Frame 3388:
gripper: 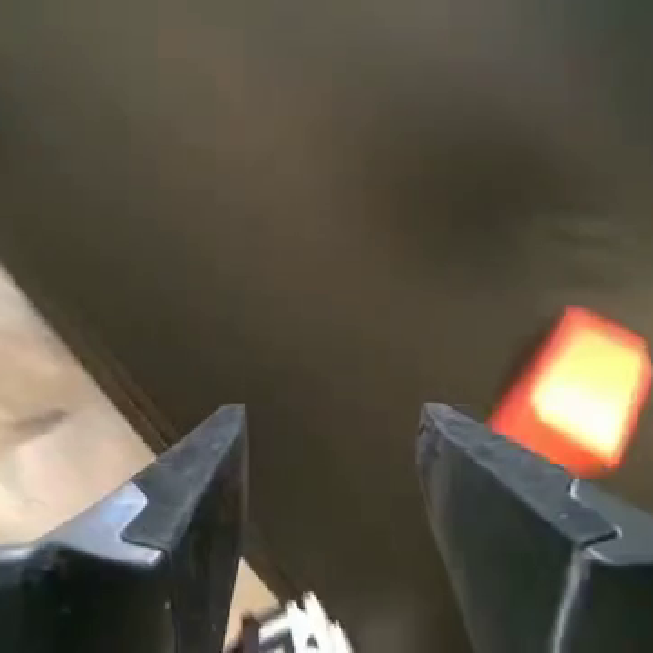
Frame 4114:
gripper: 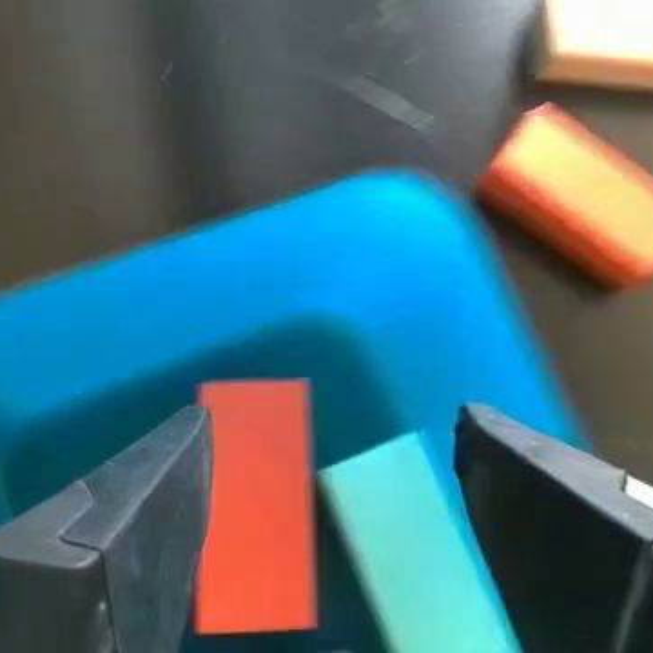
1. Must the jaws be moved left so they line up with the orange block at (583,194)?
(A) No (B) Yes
(A)
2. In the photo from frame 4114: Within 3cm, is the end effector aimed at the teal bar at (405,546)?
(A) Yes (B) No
(B)
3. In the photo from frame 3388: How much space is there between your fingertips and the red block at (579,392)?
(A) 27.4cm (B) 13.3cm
(B)
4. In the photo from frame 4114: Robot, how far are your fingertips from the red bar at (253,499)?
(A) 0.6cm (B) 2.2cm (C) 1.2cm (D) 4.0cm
(D)
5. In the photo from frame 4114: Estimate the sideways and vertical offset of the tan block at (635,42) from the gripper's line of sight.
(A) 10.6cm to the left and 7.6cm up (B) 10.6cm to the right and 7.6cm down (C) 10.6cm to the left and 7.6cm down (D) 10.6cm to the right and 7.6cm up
(D)
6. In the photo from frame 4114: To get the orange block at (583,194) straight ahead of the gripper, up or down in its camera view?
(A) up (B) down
(A)
